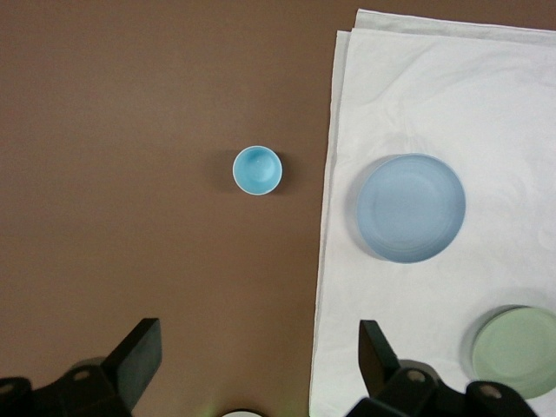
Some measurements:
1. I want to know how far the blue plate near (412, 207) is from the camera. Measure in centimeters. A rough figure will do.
61
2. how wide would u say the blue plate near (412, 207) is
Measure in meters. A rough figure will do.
0.20
